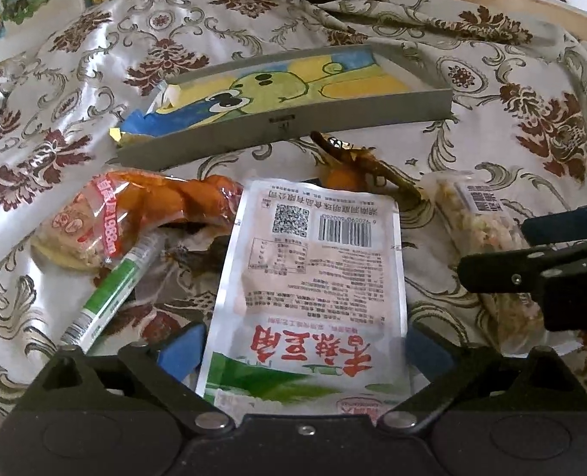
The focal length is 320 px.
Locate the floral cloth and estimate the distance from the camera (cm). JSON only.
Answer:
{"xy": [518, 97], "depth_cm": 28.6}

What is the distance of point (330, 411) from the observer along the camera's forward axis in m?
0.12

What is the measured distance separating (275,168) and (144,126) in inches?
7.63

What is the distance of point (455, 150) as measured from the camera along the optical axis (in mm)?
267

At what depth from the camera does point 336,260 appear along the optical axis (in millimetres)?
173

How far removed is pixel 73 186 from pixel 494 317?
1.190ft

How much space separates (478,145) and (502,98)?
11.2 cm

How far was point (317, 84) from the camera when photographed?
0.40 meters

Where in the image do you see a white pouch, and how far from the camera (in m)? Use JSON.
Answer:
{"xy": [316, 281], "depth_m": 0.163}

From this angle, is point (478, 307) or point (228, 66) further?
point (228, 66)

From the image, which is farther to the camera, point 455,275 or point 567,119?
point 567,119

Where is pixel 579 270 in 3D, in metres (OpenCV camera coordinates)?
(0.088, 0.009, 0.069)

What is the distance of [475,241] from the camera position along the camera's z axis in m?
0.16

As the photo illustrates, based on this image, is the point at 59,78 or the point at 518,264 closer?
the point at 518,264

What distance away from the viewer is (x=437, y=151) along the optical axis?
27.0cm

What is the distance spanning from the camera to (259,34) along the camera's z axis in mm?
545

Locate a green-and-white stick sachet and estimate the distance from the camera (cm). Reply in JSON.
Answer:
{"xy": [110, 294], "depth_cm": 16.0}

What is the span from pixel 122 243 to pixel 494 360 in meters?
0.21

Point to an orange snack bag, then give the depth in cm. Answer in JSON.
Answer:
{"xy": [131, 217], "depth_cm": 19.9}

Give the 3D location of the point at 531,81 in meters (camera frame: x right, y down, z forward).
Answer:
(0.299, -0.206, 0.289)

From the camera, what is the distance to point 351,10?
558mm
